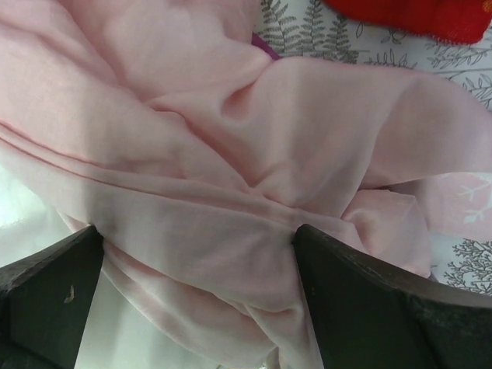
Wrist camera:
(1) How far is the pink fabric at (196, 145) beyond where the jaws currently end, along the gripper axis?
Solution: approx. 1.5 cm
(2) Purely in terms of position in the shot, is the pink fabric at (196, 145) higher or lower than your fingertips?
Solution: higher
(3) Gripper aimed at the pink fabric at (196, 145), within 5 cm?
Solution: yes
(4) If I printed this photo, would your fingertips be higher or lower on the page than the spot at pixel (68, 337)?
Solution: higher
